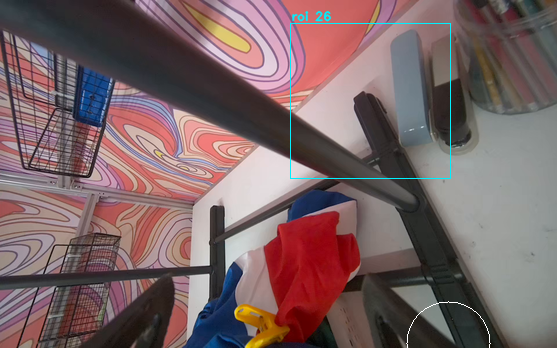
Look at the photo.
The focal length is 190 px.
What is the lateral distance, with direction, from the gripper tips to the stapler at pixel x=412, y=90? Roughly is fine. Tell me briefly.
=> Just about 20cm to the right.
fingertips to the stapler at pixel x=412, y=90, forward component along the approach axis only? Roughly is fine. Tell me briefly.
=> Approximately 23cm.
